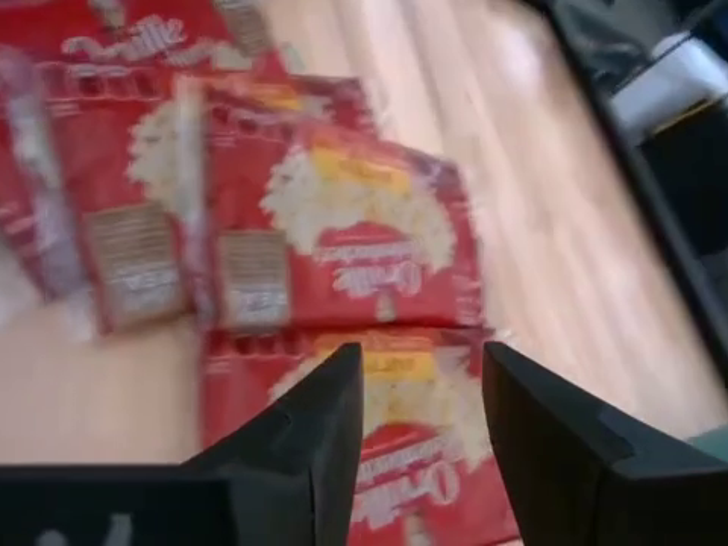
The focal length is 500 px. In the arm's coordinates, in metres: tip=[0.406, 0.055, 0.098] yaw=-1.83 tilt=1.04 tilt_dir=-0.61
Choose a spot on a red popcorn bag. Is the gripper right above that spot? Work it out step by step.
Red popcorn bag: pixel (431, 495)
Where the gripper would land: (264, 464)
Offset right in the image: about 0.071 m
Offset up in the image: about -0.006 m
Image right, in the arm's axes = (cos(yaw), sin(yaw)) = (cos(-1.83), sin(-1.83)) = (-0.256, -0.967)
Image up, in the arm's axes = (-sin(yaw), cos(yaw)) = (0.967, -0.256)
Move = offset right * image right + offset up * image up = 0.071 * (-0.256, -0.967) + (-0.006) * (0.967, -0.256) = (-0.024, -0.067) m
New position = tip + move = (0.406, 0.055) + (-0.024, -0.067) = (0.382, -0.012) m
Length of the move = sqrt((-0.024)^2 + (-0.067)^2) = 0.071 m
Lined up (within 0.02 m)? 0.071 >= 0.02, so no
